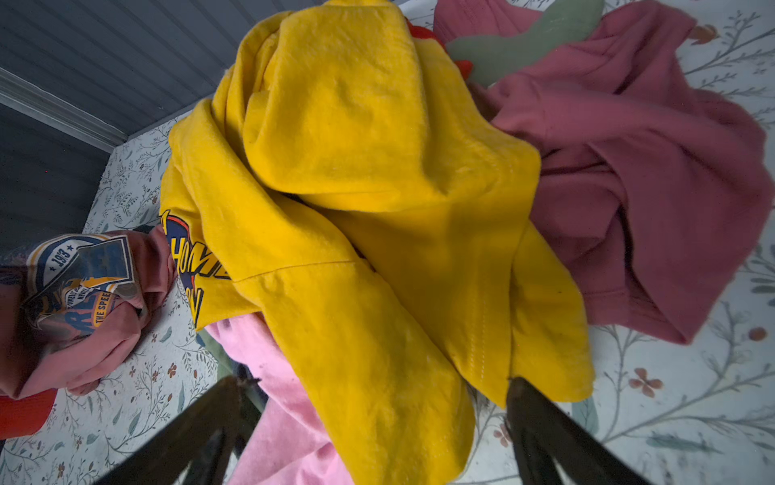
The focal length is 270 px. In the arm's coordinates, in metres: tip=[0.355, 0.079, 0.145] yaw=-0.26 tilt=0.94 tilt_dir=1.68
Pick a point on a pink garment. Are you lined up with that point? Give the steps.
Pink garment: at (652, 206)
Spot straight below the gripper: (420, 378)
Error right in the picture: about 0.123 m
Error up in the picture: about 0.076 m
Picture right, in the arm's axes = (cos(yaw), sin(yaw)) = (cos(-0.26), sin(-0.26)) = (0.966, -0.257)
Picture up, in the arm's axes = (-sin(yaw), cos(yaw)) = (0.257, 0.966)
Move = error right * picture right + error up * picture up = 0.123 * (0.966, -0.257) + 0.076 * (0.257, 0.966) = (0.138, 0.042) m
Goal = tip + move = (0.355, 0.079) + (0.138, 0.042) = (0.493, 0.121) m
Length of the move = sqrt(0.138^2 + 0.042^2) = 0.144 m
Lined up (within 0.02 m)? 0.144 >= 0.02, so no
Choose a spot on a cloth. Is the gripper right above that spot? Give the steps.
Cloth: at (343, 120)
Spot straight below the gripper: (420, 378)
Error right in the picture: about -0.018 m
Error up in the picture: about 0.121 m
Picture right, in the arm's axes = (cos(yaw), sin(yaw)) = (cos(-0.26), sin(-0.26)) = (0.966, -0.257)
Picture up, in the arm's axes = (-sin(yaw), cos(yaw)) = (0.257, 0.966)
Move = error right * picture right + error up * picture up = -0.018 * (0.966, -0.257) + 0.121 * (0.257, 0.966) = (0.014, 0.122) m
Goal = tip + move = (0.355, 0.079) + (0.014, 0.122) = (0.369, 0.201) m
Length of the move = sqrt(0.014^2 + 0.122^2) = 0.123 m
Lined up (within 0.02 m)? 0.123 >= 0.02, so no
